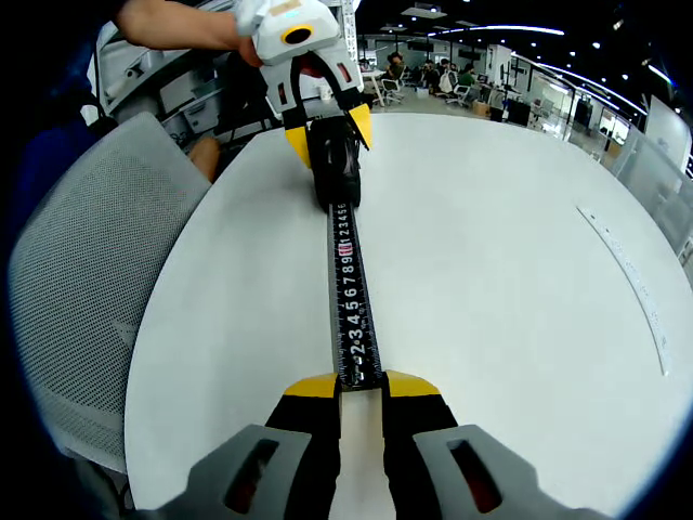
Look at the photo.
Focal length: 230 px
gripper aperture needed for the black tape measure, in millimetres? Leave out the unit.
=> 23
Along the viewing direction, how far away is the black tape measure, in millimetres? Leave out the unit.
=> 111
